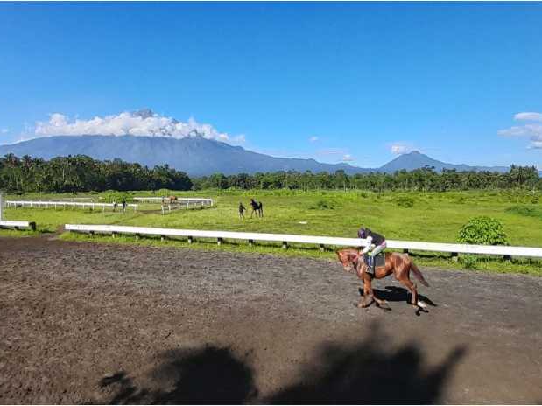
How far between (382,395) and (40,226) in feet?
79.5

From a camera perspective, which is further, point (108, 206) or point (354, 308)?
point (108, 206)

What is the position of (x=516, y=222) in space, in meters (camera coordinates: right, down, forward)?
(18.09, 1.47, 27.78)

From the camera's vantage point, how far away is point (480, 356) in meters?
6.56

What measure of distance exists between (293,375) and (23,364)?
4692 millimetres

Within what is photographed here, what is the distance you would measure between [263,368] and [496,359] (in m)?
4.07

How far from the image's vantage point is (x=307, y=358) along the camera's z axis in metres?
6.43

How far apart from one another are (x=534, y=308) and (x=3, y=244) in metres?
21.5

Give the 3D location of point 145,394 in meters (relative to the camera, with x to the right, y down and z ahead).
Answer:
(-1.88, 2.86, 5.28)

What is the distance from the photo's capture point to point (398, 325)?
7851mm

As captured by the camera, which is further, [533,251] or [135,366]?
[533,251]

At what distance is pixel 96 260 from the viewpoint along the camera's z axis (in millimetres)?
14096

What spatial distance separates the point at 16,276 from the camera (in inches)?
458

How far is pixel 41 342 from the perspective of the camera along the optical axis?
271 inches

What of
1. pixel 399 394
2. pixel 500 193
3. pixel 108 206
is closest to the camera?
pixel 399 394

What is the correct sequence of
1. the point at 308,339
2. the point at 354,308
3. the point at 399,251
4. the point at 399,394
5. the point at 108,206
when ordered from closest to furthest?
the point at 399,394, the point at 308,339, the point at 354,308, the point at 399,251, the point at 108,206

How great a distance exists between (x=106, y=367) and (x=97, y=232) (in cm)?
1500

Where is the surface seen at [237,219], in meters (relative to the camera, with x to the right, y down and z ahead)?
(-2.53, 1.23, 26.91)

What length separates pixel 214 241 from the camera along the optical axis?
17.7 metres

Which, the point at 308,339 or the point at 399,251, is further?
the point at 399,251

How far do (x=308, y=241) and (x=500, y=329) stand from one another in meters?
8.32

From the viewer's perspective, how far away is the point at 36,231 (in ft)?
67.9

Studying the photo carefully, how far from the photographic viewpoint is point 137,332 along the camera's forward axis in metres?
7.45
